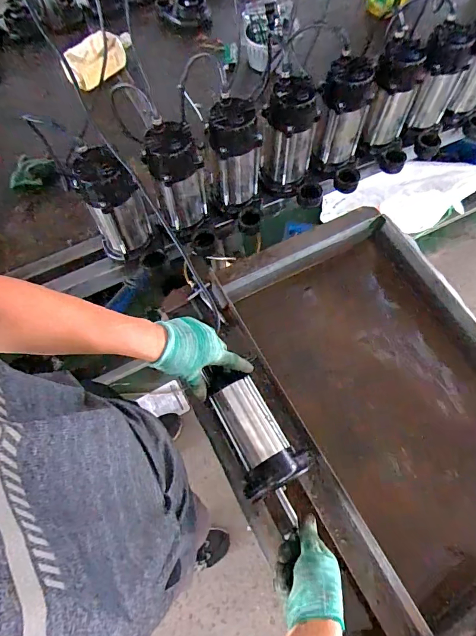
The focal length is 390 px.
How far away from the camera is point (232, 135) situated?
28.29 inches

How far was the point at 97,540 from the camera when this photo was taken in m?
0.341

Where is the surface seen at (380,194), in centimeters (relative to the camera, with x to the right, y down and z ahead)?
(58.9, -51.0, 162.1)

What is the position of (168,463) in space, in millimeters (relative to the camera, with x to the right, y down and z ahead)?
(-96, 203, 545)

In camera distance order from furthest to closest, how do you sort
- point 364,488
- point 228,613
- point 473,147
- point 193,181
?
point 473,147
point 228,613
point 364,488
point 193,181

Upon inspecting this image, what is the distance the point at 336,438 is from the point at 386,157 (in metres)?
0.679

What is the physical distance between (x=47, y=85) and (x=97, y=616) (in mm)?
1227

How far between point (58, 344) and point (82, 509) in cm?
23.2

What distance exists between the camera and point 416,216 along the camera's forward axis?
1372 millimetres

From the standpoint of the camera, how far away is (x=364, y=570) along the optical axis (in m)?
0.607

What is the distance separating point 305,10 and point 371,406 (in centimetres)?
108.0

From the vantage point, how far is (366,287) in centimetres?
96.9

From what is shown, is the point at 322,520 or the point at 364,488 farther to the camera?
the point at 364,488

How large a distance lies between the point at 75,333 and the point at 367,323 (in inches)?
27.66

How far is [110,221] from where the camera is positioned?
73.8 cm

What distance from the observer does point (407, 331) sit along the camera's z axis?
0.914m

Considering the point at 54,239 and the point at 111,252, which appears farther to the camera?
the point at 54,239

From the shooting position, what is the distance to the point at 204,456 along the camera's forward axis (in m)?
1.429

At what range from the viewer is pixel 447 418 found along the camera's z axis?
850 millimetres

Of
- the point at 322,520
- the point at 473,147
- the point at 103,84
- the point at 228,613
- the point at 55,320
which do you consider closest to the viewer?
the point at 55,320

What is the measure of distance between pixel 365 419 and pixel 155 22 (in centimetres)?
132.6

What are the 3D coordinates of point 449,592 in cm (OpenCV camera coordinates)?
(38.1, 49.4, 70.4)
